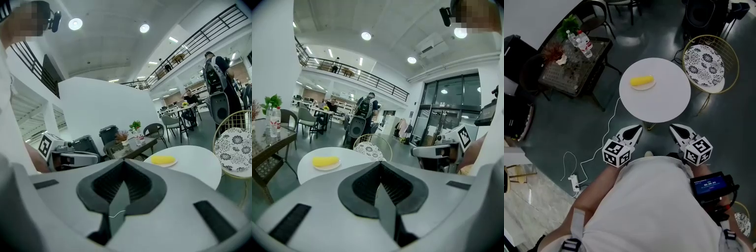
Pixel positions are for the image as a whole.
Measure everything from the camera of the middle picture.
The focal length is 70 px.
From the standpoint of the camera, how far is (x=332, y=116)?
2835 millimetres

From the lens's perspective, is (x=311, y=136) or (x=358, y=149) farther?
(x=311, y=136)

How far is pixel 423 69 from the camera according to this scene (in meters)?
3.816

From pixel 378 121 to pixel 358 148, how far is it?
20.067ft

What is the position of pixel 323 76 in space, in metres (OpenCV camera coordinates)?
(-3.227, -2.851, 3.290)

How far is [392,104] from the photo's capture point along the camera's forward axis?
530.8 cm

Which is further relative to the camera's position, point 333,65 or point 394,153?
point 333,65

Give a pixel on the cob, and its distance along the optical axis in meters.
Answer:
(326, 161), 0.358 meters

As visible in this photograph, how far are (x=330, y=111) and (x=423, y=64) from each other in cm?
583.0

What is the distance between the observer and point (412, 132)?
4.696 metres

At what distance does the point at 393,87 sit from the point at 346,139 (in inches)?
179.37

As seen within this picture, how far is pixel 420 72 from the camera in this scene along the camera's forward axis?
4090 mm

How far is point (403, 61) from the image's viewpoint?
3813 millimetres

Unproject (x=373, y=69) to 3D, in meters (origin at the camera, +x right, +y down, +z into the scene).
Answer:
(-0.302, -3.836, 4.312)

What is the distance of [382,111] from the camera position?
7115mm

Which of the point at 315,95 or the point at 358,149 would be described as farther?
the point at 315,95

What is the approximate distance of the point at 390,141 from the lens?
3.911 meters

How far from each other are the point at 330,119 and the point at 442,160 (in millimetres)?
3513
